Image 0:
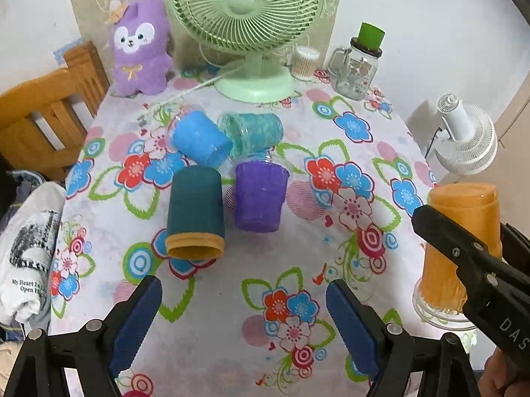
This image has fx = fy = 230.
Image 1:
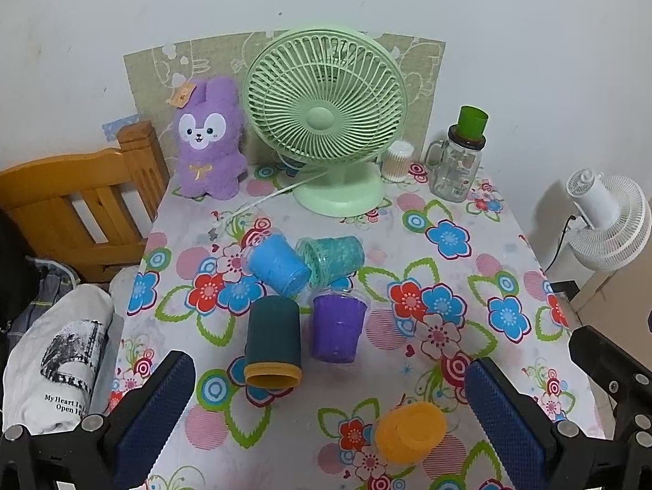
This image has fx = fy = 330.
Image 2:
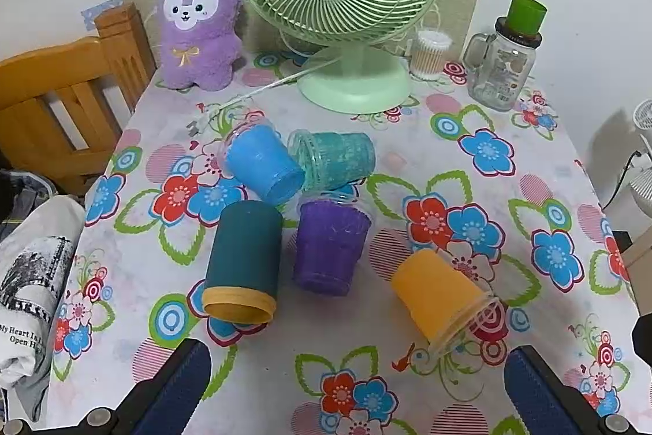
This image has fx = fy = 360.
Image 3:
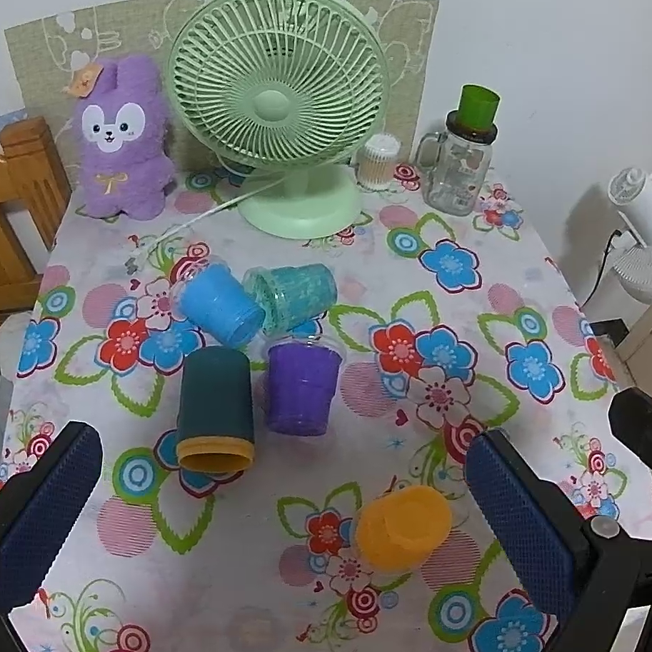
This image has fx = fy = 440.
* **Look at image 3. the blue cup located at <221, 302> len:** 9 centimetres
